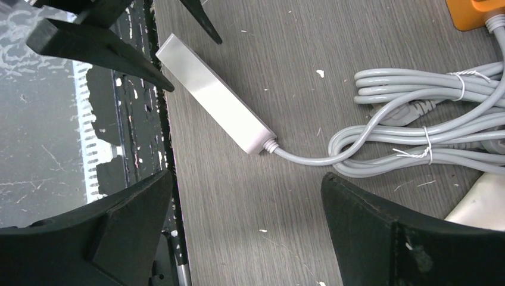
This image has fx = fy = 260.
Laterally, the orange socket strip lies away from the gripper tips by 0.20m right.
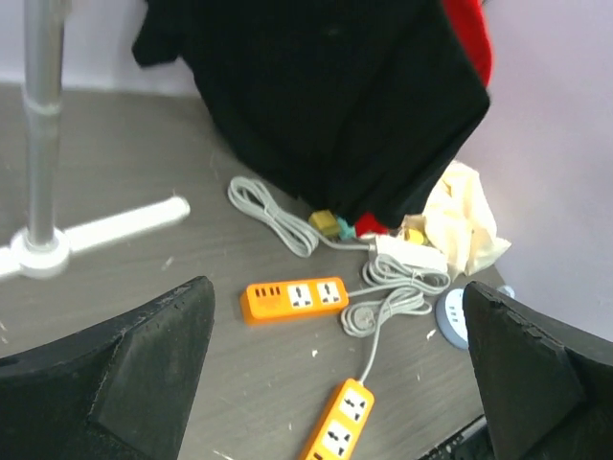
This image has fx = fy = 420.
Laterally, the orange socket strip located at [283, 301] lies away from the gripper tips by 0.08m left.
